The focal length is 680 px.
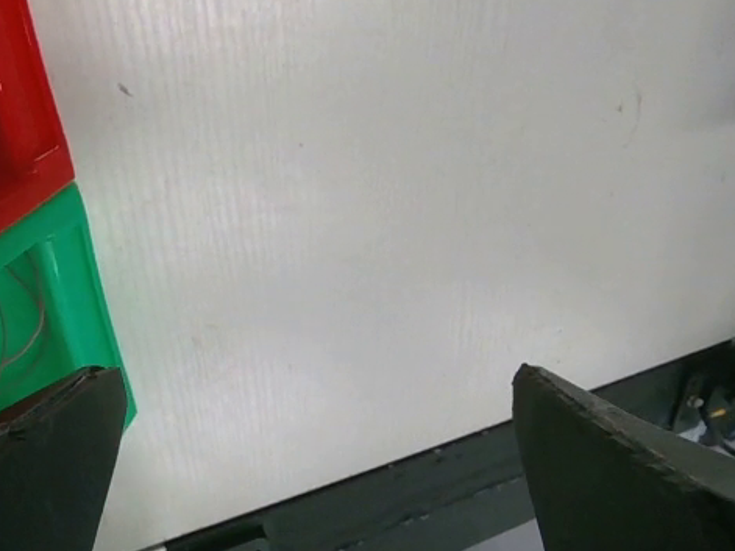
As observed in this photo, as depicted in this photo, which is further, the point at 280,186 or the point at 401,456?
the point at 401,456

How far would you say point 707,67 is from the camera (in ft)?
1.511

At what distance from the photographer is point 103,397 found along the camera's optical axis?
0.129 metres

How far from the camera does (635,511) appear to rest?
0.090 m

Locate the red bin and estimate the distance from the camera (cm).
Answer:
[19, 71], 22.4 cm

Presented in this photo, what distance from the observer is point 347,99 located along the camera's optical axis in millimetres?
341

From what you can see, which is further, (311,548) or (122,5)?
(311,548)

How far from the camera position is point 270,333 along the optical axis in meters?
0.381

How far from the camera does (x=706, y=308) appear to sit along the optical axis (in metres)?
0.588

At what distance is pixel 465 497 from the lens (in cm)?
54.1

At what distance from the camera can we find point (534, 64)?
1.278ft

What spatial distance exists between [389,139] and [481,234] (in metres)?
0.098

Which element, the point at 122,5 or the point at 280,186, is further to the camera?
the point at 280,186

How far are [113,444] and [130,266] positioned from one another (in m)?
0.202

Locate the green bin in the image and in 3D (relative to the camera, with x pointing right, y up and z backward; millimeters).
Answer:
(61, 266), at (-124, 3, -260)

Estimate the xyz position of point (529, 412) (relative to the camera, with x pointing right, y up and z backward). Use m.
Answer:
(0.032, -0.028, -0.135)

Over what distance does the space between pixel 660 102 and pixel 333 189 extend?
239 mm

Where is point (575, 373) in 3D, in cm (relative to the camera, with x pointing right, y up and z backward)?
(16.2, -7.9, -53.7)

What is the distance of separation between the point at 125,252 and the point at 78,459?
21.8 cm
